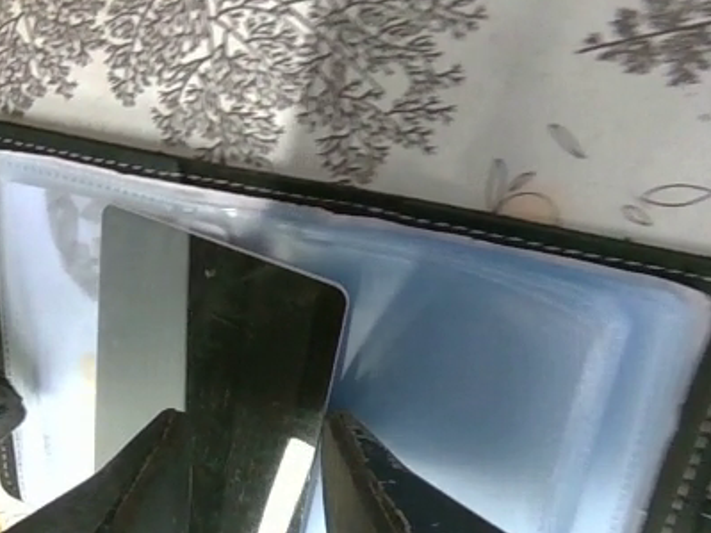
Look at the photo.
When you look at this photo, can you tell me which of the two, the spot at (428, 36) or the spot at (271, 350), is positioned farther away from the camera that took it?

The spot at (271, 350).

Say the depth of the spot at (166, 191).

14.9 cm.

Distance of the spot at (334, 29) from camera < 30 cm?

Yes.

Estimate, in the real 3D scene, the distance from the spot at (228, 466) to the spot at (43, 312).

5.5 cm.

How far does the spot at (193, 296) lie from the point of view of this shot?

15.3 cm.

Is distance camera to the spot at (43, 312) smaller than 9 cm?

No.

